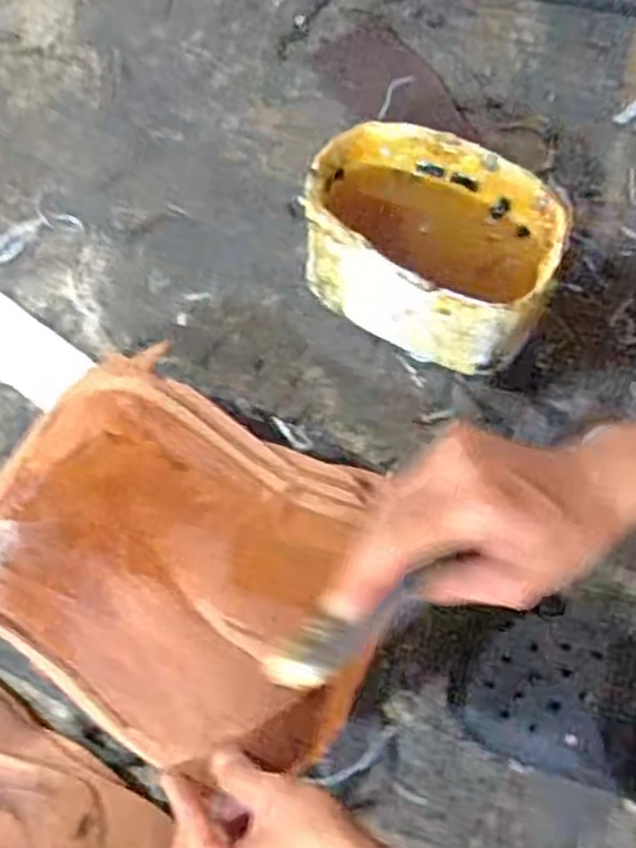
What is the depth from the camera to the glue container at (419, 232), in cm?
66.4
